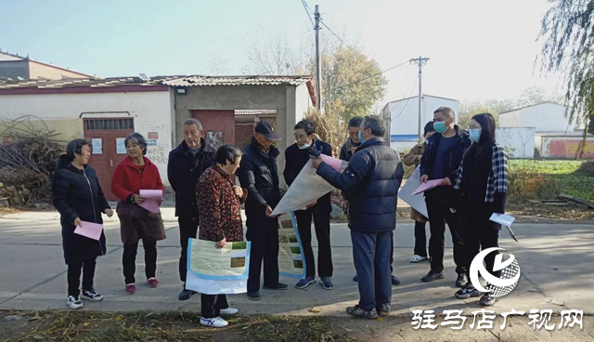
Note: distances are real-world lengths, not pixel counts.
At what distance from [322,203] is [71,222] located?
252 centimetres

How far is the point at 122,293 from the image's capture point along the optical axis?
181 inches

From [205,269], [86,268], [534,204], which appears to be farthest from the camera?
[534,204]

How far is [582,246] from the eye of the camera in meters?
6.25

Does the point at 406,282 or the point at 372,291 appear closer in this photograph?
the point at 372,291

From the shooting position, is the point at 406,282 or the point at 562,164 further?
the point at 562,164

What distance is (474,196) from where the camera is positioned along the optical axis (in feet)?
13.6

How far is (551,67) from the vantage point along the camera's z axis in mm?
11453

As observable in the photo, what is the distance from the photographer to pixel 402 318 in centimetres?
386

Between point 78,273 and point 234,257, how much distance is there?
1773 mm

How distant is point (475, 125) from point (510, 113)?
62.6 meters

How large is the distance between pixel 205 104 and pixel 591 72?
10109mm

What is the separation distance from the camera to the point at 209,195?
3.56m

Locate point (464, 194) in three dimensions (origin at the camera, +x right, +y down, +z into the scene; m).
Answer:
(1.74, 0.25, 4.38)

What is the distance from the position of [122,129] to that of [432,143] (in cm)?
952

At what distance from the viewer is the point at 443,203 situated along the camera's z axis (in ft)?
15.5

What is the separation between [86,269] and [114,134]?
830 centimetres

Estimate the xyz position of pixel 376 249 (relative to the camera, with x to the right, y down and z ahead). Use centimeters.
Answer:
(74, 73, 395)

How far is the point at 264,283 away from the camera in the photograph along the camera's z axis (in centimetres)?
470

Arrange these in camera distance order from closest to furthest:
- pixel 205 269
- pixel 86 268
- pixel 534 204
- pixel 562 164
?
1. pixel 205 269
2. pixel 86 268
3. pixel 534 204
4. pixel 562 164

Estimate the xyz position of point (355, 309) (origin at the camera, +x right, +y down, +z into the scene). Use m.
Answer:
(0.54, 1.28, 3.89)

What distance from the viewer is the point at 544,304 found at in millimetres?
4105
